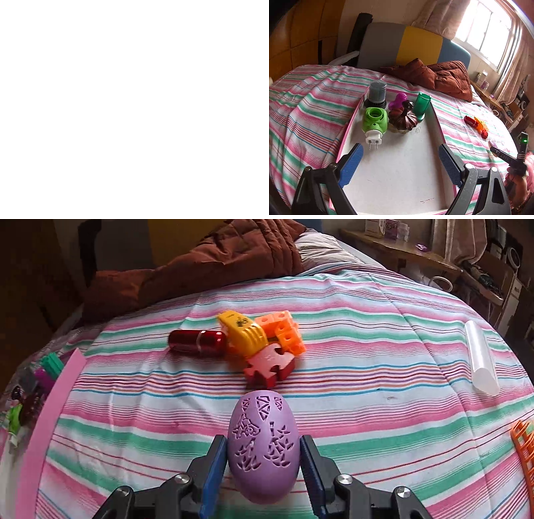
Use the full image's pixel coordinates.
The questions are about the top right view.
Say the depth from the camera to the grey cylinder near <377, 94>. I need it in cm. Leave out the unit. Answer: 23.0
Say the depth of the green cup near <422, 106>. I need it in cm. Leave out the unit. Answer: 25.9
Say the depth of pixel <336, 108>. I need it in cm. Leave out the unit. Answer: 23.0
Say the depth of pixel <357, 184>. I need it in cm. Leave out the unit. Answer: 12.3
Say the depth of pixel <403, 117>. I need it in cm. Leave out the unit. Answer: 20.3
